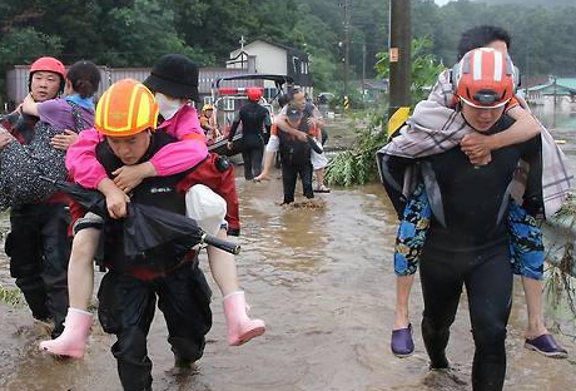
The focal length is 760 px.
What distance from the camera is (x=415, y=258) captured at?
3.91 m

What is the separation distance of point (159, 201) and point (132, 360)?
2.63 ft

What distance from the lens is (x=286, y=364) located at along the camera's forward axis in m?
4.71

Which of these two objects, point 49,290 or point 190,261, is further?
point 49,290

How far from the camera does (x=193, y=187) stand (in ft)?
12.7

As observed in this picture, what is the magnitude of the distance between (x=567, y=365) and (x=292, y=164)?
282 inches

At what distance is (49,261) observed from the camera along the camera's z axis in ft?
16.7

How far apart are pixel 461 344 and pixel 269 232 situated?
14.4 ft

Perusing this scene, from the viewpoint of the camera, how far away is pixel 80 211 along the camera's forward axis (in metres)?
4.00

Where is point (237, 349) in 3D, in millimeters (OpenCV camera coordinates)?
(-337, 1020, 5036)

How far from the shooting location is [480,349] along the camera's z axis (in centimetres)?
367

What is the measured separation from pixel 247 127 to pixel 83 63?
831 centimetres

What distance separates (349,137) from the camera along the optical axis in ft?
89.6

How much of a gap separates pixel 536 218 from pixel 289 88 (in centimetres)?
967

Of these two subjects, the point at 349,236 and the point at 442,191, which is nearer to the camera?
the point at 442,191

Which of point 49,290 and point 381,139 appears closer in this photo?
point 49,290

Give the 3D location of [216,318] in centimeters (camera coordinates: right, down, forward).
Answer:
(-54, 93, 573)

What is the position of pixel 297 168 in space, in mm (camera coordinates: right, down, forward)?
(141, -399, 11269)

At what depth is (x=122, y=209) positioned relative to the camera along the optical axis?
3637 mm

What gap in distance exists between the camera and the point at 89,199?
3.74 metres

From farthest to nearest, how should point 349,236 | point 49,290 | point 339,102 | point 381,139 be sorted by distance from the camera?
point 339,102, point 381,139, point 349,236, point 49,290

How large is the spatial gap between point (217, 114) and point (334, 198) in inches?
402

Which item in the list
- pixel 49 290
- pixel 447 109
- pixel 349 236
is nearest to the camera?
pixel 447 109
